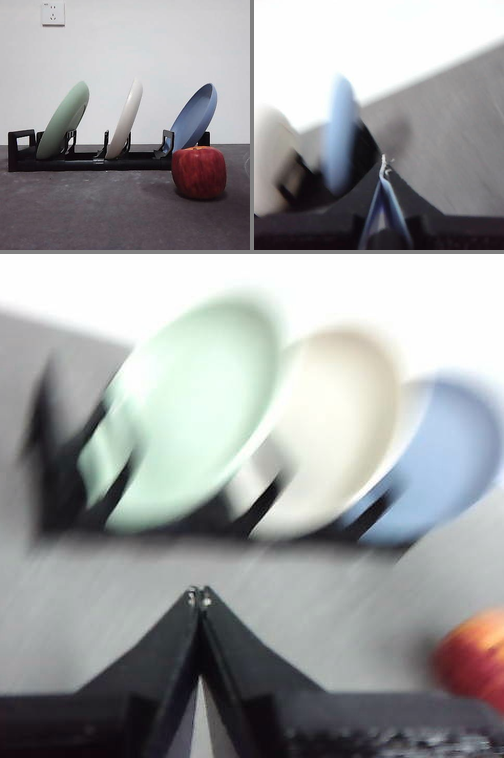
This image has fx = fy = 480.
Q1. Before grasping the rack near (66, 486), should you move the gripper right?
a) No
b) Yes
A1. a

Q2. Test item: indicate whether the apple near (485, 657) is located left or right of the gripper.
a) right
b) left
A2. a

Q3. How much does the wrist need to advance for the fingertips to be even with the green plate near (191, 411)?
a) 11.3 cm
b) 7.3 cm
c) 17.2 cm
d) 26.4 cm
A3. d

